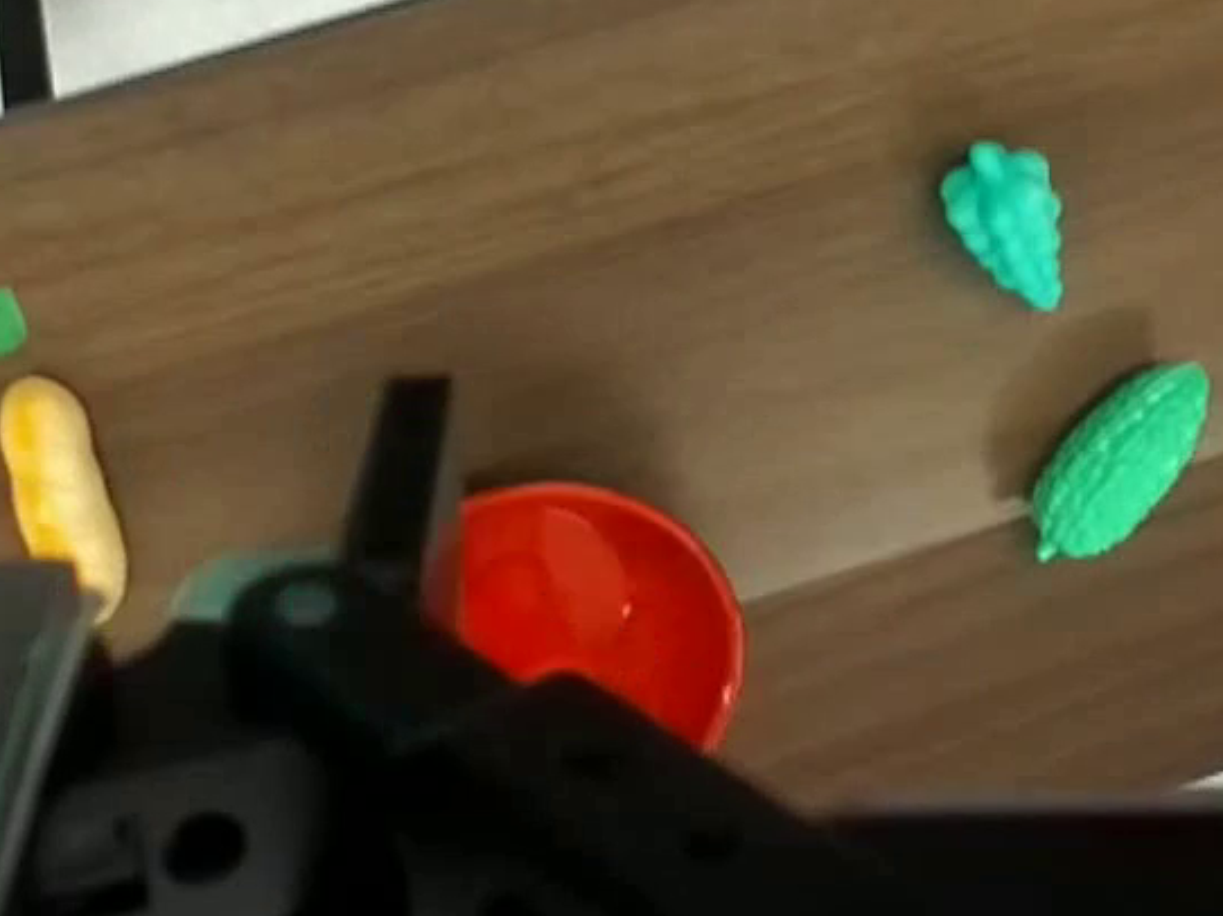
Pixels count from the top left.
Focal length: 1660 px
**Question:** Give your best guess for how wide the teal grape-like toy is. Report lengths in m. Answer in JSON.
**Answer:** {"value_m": 0.04}

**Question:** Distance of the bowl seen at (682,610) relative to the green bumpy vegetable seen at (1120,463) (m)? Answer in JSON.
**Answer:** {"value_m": 0.19}

